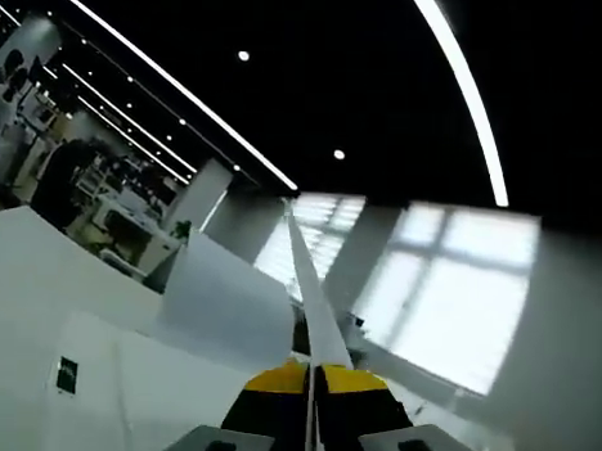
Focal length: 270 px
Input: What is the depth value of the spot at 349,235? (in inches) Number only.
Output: 144.1
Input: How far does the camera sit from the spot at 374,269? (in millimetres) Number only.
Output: 3086
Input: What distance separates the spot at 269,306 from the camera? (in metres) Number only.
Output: 0.404
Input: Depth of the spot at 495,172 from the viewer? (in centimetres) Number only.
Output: 188.3
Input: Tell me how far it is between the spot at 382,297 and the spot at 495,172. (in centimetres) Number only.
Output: 175.3
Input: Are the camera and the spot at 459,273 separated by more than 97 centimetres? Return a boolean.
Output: true
